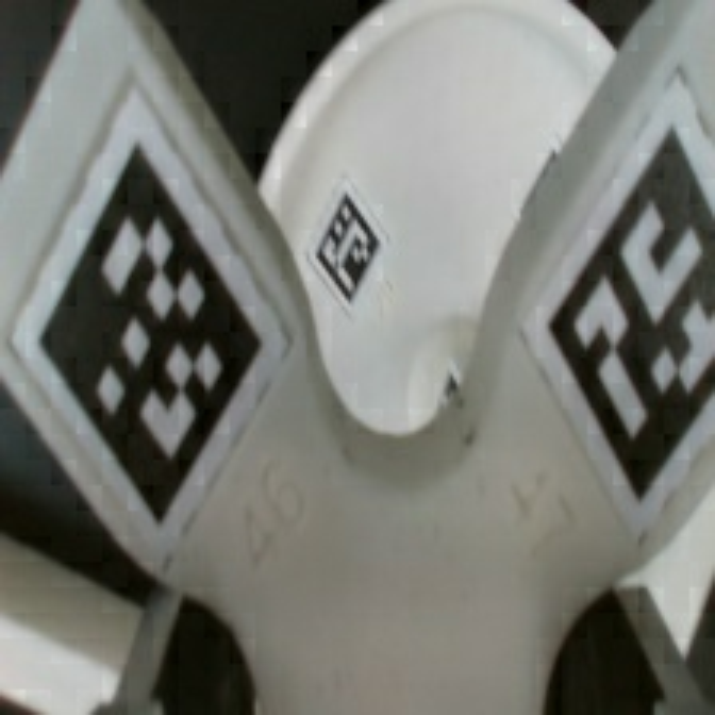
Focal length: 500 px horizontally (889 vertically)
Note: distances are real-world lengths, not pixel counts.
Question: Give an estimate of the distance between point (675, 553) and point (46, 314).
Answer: Just about 249 mm.

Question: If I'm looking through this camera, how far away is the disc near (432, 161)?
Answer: About 213 mm.

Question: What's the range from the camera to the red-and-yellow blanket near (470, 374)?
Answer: I can't find the red-and-yellow blanket in this picture.

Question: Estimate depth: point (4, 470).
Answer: 218 mm or so.

